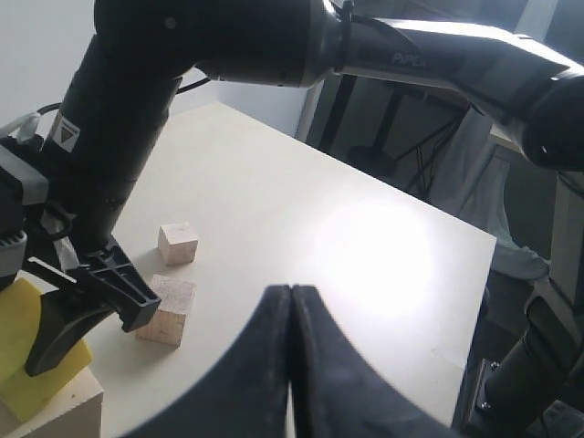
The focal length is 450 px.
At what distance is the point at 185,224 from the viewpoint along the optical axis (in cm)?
60.0

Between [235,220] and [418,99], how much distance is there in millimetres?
3031

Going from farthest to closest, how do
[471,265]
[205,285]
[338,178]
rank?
1. [338,178]
2. [471,265]
3. [205,285]

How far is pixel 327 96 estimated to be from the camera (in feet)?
6.91

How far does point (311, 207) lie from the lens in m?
0.79

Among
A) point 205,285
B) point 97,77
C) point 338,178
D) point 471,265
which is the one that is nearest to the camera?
point 97,77

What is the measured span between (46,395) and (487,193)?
2.03 metres

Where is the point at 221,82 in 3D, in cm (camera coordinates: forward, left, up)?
(104.2, 16.0, 26.9)

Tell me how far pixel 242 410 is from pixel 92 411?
1.149ft

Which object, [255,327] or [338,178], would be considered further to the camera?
[338,178]

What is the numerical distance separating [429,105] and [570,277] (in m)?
3.26

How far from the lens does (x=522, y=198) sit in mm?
2362

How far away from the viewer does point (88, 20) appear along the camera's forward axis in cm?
67.2

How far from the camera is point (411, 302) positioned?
0.65 metres

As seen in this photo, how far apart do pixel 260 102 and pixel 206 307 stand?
0.81m

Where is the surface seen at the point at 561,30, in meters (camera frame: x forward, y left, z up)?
(1.940, -1.160, 0.719)

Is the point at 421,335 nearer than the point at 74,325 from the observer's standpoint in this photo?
No

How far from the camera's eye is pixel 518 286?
2018 mm

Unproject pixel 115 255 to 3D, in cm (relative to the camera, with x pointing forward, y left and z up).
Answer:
(32.7, 12.7, -4.1)

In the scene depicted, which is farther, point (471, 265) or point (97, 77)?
point (471, 265)

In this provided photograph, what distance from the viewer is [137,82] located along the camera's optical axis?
26.3cm

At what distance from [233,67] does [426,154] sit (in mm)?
2336

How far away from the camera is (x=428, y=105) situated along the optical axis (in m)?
3.46
